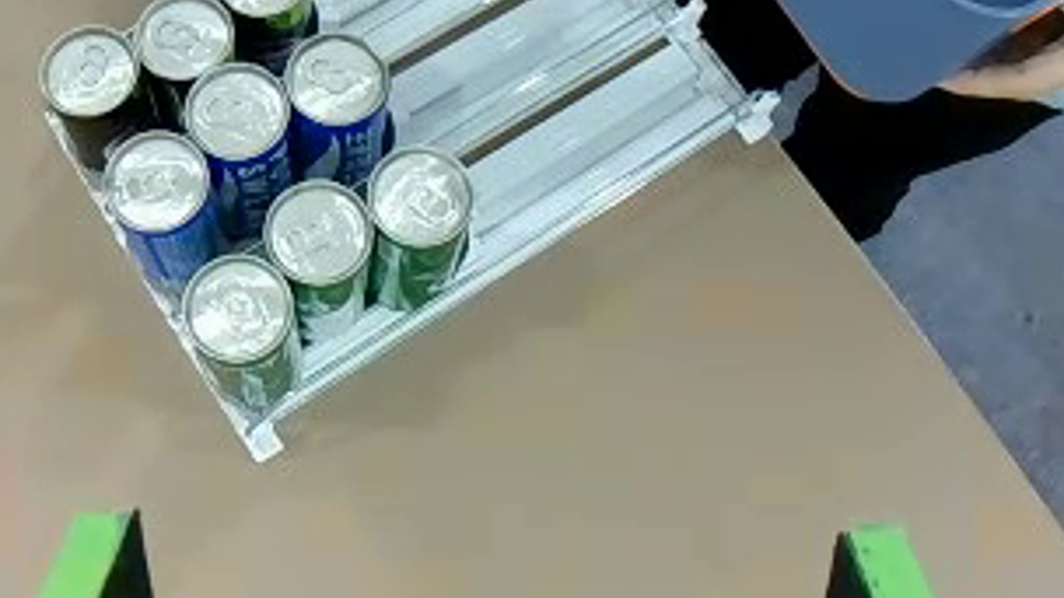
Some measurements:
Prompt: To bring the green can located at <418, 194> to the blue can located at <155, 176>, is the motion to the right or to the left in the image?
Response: Left.

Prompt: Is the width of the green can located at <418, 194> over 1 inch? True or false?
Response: True.

